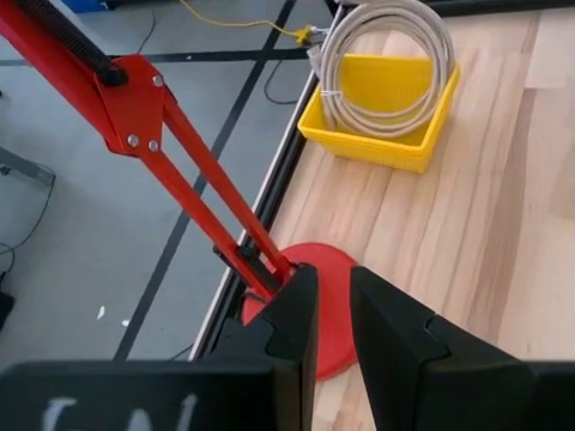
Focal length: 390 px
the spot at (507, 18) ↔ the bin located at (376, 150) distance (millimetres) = 254
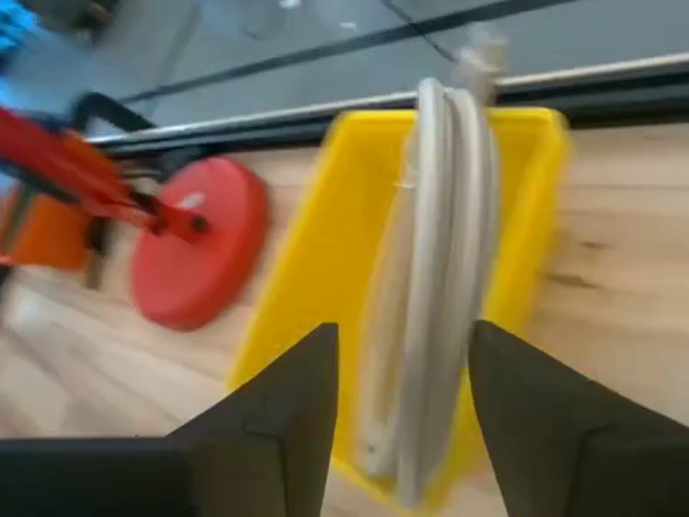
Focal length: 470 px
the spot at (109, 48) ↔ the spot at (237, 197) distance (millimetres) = 4242
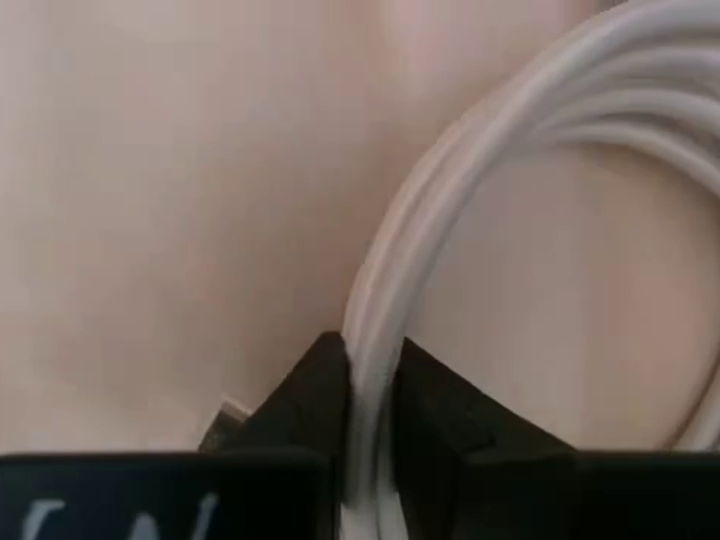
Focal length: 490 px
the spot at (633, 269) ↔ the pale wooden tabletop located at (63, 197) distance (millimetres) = 141
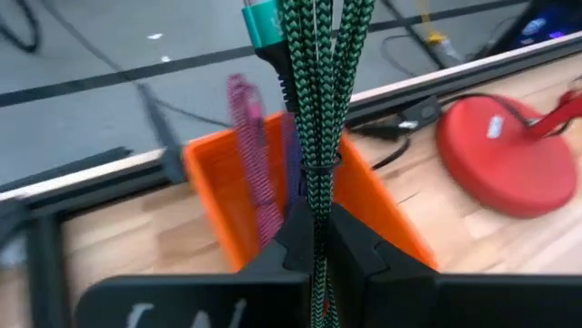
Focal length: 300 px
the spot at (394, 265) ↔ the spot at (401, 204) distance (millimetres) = 237
